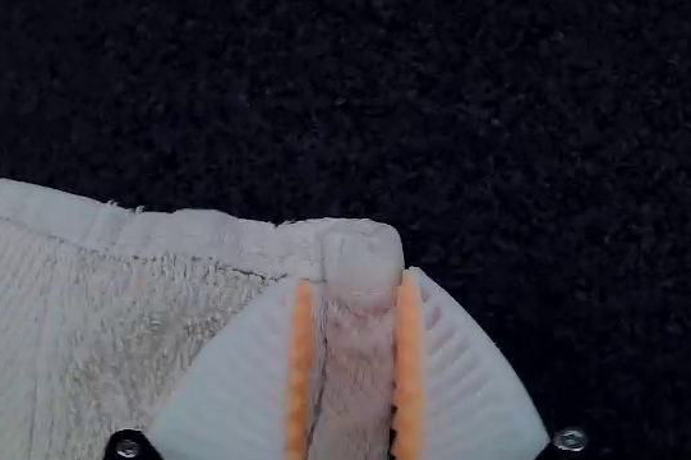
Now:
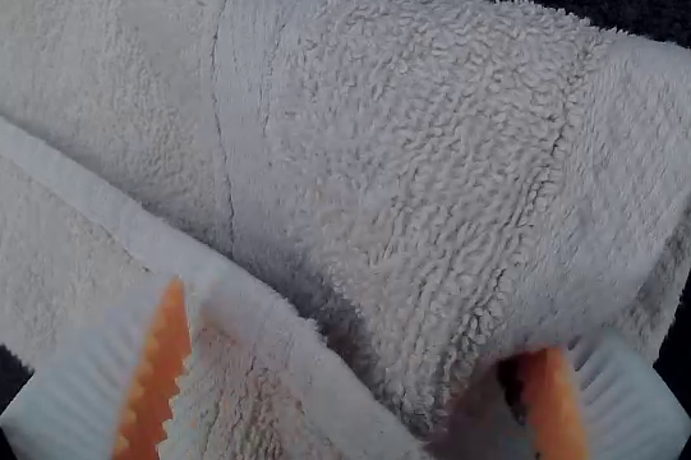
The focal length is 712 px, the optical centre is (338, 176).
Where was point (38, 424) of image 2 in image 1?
on the gripper
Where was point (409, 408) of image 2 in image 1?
out of view
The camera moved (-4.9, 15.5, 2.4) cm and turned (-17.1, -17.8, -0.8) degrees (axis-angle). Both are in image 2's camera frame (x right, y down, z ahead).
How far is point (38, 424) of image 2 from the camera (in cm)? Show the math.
Same point in image 1: it moves with the camera, so can't triangulate
Depth by eye ≈ 8.5 cm
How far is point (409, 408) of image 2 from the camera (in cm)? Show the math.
Same point in image 1: out of view, so can't triangulate
Depth by eye ≈ 10.8 cm
